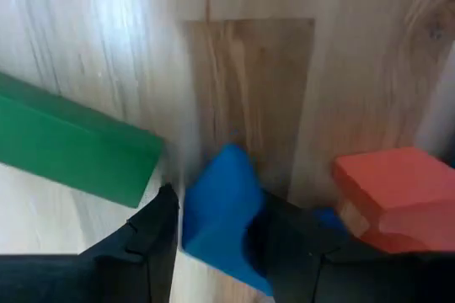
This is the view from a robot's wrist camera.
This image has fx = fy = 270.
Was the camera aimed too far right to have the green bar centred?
Yes
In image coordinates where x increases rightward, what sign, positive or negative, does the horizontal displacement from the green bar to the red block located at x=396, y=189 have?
Positive
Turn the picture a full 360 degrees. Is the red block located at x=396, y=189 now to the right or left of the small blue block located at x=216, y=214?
Right
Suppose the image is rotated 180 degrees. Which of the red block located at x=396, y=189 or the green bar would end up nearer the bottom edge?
The green bar
